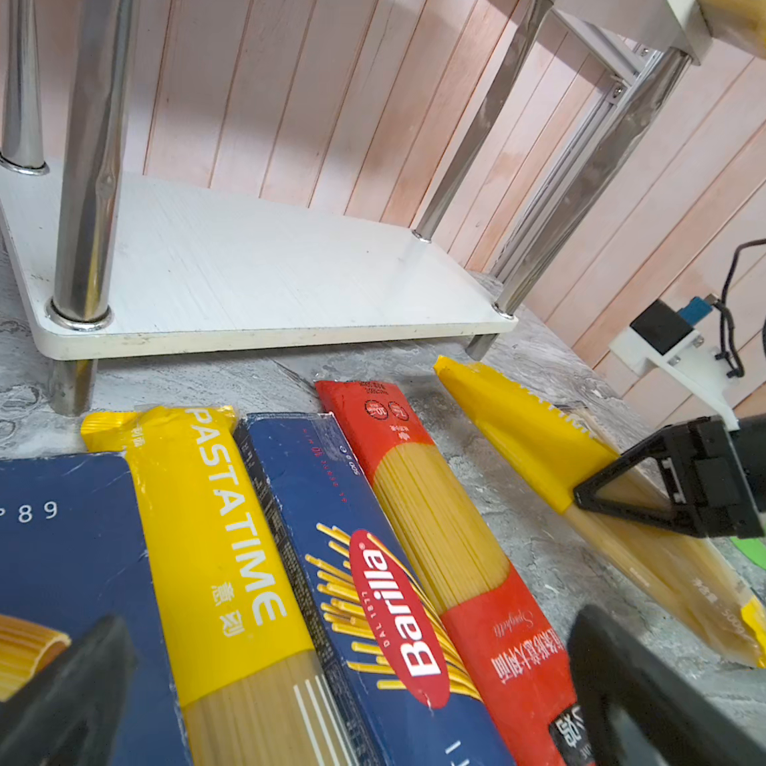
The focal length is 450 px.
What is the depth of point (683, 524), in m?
0.291
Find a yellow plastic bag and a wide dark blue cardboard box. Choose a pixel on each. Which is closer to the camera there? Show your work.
Yellow plastic bag: pixel (671, 563), depth ~ 31.6 cm
Wide dark blue cardboard box: pixel (417, 720), depth ~ 19.4 cm
Comparison: 19.4 < 31.6
Answer: wide dark blue cardboard box
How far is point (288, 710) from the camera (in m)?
0.179
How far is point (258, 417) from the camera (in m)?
0.284
